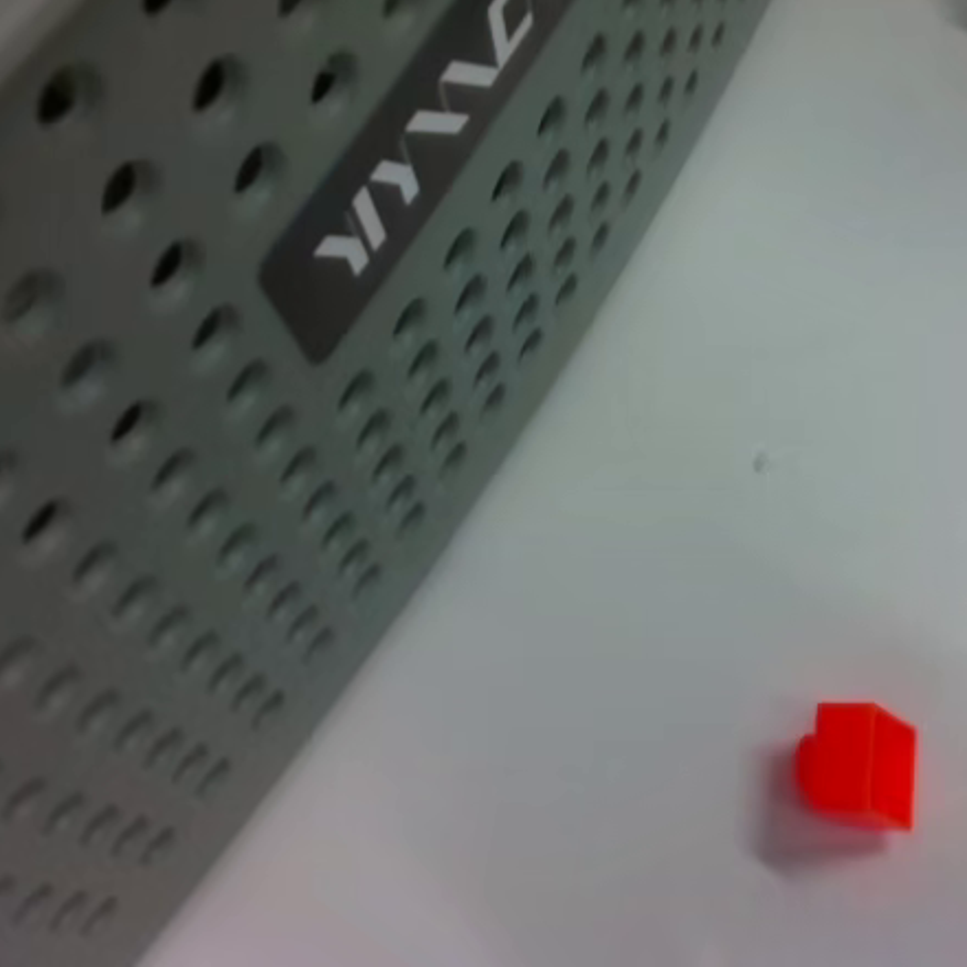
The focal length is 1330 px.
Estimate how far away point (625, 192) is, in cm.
20.3
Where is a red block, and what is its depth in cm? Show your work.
Position in the image: (853, 770)
Endpoints: (853, 824), (857, 703)
Span in the image = sqrt((857 - 853)^2 + (824 - 703)^2) = 121 px
True span: about 1.7 cm
Depth = focal length * true span / span in the image = 1330 * 1.7 / 121 = 18.7 cm
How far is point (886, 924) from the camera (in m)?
0.198
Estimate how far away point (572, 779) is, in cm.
20.7
